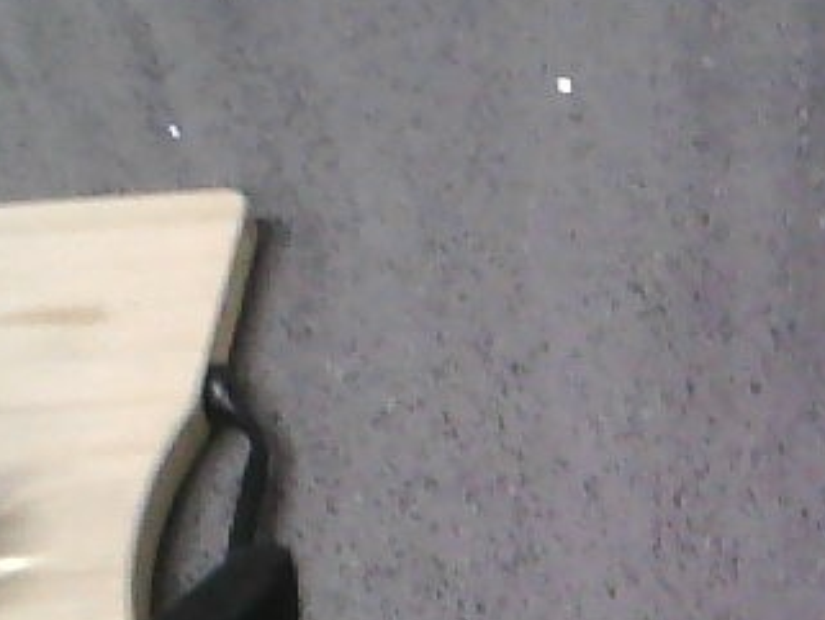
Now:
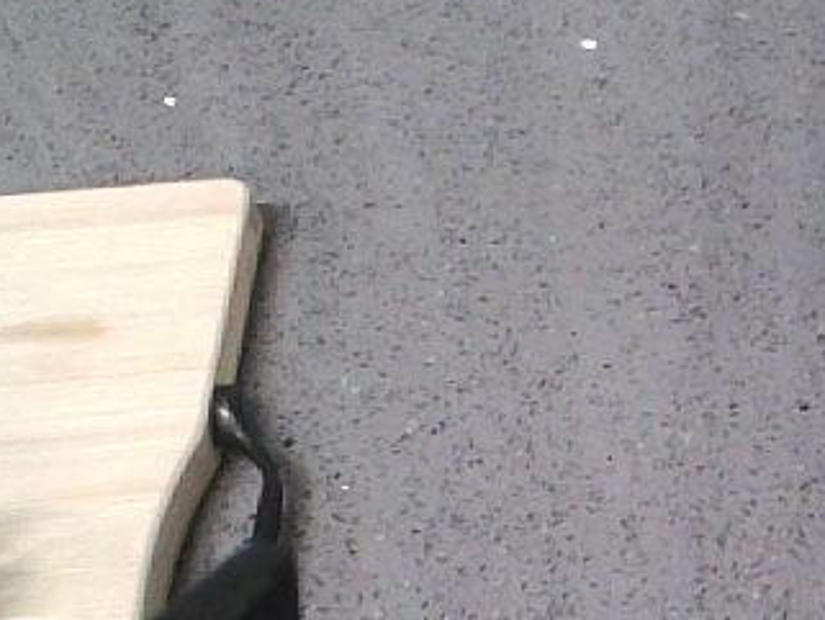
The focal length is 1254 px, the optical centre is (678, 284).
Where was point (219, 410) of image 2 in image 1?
[211, 385]
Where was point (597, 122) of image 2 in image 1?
[571, 149]
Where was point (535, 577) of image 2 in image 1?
[503, 531]
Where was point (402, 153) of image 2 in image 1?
[389, 174]
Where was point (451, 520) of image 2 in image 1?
[425, 483]
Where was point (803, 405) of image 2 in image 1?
[755, 386]
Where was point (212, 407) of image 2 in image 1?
[204, 382]
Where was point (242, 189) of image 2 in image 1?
[240, 199]
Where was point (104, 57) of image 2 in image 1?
[114, 94]
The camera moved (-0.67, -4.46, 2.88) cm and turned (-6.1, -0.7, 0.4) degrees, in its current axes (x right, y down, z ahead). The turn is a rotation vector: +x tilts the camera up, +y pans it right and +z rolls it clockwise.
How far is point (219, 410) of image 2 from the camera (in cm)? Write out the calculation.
In image 1: (211, 385)
Lens distortion: small
Corrected for the turn = (211, 385) rotated by (6.1, 0.7, -0.4) degrees = (230, 254)
Parallax in y = 254 - 410 = -156 px
Pixels from centre = 254 - 284 = -30 px
Depth = (focal length * move down - pixels from centre * move ahead) / parallax = (1254 * (-4.46) - (-30) * 2.88) / (-156) = (-5592.84 - (-86.4)) / (-156) = -5506.44 / (-156) = 35.3 cm
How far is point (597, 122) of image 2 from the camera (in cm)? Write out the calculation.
In image 1: (571, 149)
Lens distortion: small
Corrected for the turn = (571, 149) rotated by (6.1, 0.7, -0.4) degrees = (583, 13)
Parallax in y = 13 - 122 = -109 px
Pixels from centre = 13 - 284 = -271 px
Depth = (focal length * move down - pixels from centre * move ahead) / parallax = (1254 * (-4.46) - (-271) * 2.88) / (-109) = (-5592.84 - (-780.48)) / (-109) = -4812.36 / (-109) = 44.2 cm
